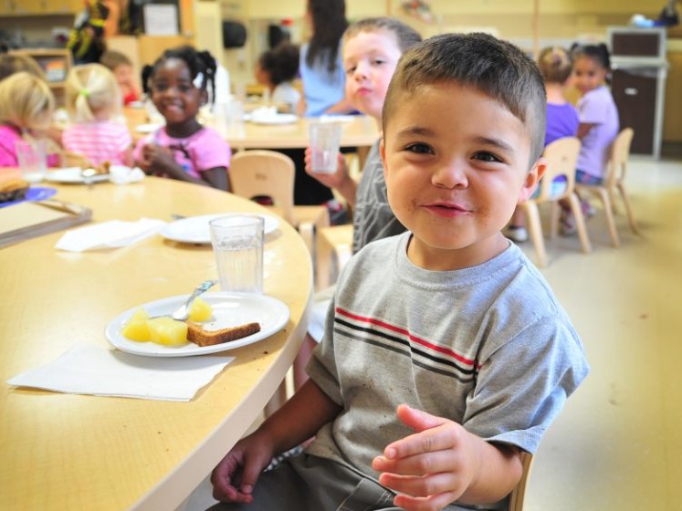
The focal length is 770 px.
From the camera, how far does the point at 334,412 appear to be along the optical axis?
120 centimetres

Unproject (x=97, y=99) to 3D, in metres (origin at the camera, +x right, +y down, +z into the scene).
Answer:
(-1.07, -0.69, 3.37)

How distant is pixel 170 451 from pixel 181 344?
0.28 meters

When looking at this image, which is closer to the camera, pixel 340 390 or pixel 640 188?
pixel 340 390

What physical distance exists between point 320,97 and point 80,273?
123 inches

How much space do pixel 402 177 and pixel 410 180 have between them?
15 mm

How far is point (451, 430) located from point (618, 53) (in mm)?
7184

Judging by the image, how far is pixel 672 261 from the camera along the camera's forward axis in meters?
4.13

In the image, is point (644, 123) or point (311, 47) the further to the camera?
point (644, 123)

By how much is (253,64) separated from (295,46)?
389cm

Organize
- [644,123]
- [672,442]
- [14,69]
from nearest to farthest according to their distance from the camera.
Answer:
[672,442]
[14,69]
[644,123]

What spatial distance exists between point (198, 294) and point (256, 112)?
10.6ft

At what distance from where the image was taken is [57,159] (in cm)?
375

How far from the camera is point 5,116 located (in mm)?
3232

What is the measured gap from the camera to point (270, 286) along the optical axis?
1.30m

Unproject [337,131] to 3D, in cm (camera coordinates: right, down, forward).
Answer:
(-1, -32, 203)

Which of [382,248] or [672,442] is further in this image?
[672,442]

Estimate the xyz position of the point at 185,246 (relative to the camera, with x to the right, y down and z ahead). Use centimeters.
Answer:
(-31, -2, 156)

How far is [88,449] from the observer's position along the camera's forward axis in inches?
30.2

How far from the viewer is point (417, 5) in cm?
819

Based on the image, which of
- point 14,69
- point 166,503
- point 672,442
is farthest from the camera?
point 14,69

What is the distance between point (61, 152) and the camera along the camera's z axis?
3004 millimetres

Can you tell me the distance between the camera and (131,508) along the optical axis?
670mm
